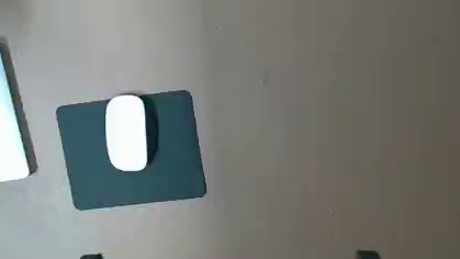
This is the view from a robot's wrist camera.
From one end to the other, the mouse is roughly 11.3 cm.
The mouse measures 6.0 cm across.
